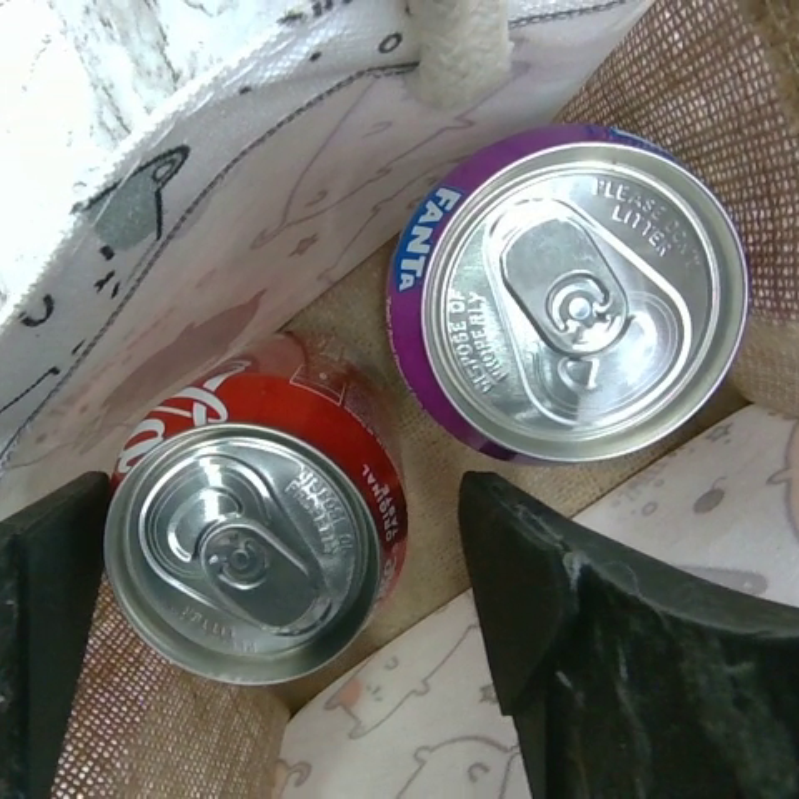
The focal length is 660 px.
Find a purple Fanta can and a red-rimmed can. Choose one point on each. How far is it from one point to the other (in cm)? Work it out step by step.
Purple Fanta can: at (570, 283), depth ≈ 10.9 cm
Red-rimmed can: at (255, 528), depth ≈ 12.0 cm
Offset in the image plane ≈ 6.9 cm
Depth offset = 12.0 − 10.9 = 1.1 cm
Distance = √(offset in the image plane² + depth offset²) = √(6.9² + 1.1²) = 7.0 cm
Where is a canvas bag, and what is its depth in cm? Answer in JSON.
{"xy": [288, 158], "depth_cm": 11.4}
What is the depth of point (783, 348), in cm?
12.6
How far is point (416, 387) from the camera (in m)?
0.124
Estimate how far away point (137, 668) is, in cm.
19.0
